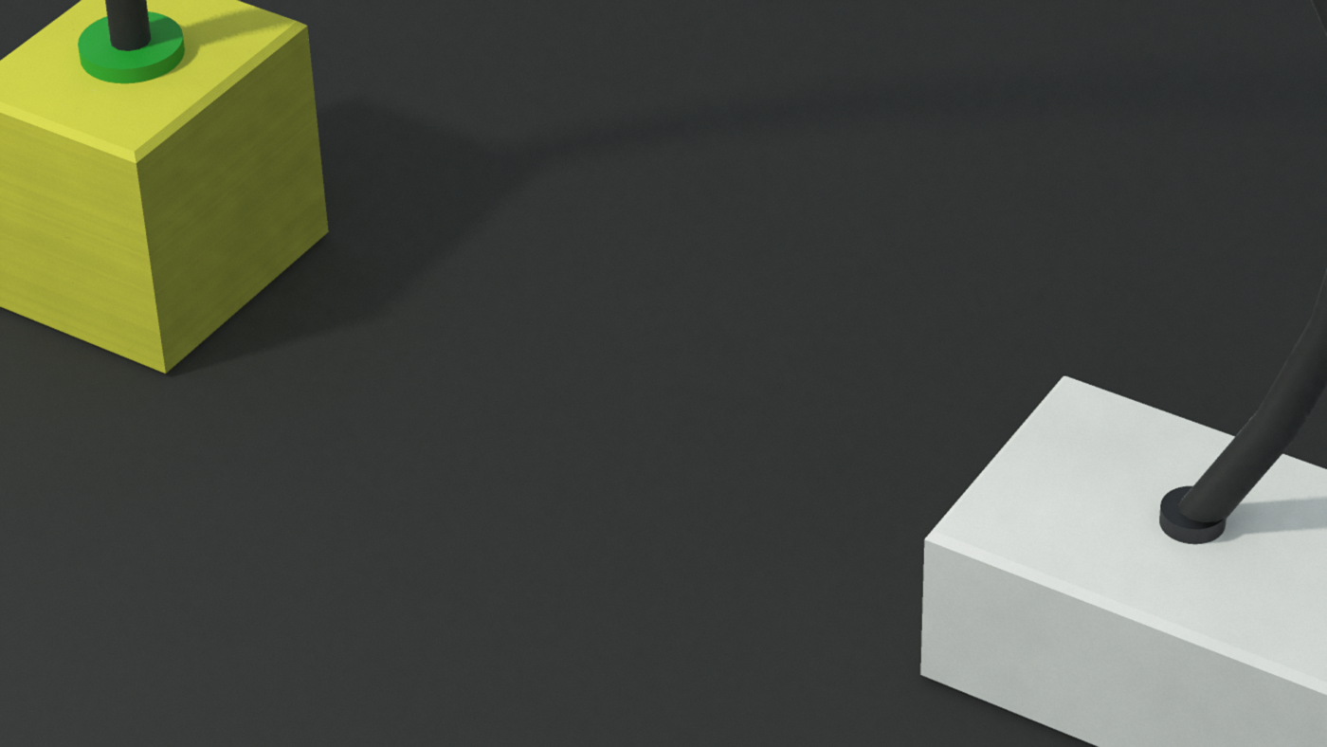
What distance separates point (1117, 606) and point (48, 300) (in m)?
0.344

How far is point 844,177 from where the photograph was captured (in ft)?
3.659

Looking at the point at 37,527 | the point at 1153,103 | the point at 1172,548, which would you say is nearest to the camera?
the point at 1172,548

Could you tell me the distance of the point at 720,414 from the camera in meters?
1.028

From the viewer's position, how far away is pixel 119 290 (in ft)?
3.396

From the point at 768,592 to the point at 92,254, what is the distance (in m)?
0.221

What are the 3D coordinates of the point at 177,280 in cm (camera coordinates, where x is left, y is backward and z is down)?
(13.8, -103.5, -2.7)

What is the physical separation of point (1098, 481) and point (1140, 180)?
20.8 cm

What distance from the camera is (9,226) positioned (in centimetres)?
104.7

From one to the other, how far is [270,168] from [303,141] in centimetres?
1.6

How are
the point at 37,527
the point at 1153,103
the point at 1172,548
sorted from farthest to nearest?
1. the point at 1153,103
2. the point at 37,527
3. the point at 1172,548

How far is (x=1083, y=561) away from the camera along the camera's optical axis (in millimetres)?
901

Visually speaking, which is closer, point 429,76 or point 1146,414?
point 1146,414

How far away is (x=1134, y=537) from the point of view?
2.976ft

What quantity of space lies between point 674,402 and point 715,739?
136 mm

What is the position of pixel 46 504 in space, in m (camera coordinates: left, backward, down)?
(0.170, -1.005, 0.036)

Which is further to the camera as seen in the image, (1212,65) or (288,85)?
(1212,65)

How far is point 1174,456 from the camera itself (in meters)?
0.931

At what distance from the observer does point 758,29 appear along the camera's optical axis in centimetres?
118.0

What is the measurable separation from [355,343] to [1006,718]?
0.238m

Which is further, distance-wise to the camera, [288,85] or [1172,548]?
[288,85]

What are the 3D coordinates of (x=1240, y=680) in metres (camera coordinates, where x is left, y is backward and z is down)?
(-0.139, -0.878, 0.074)

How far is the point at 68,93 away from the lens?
3.354ft
